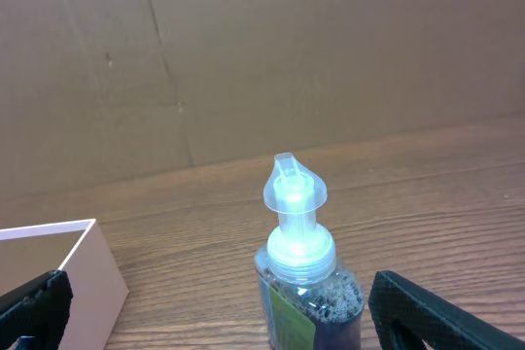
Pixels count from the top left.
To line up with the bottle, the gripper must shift right.
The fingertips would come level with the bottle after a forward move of 7.2 cm.
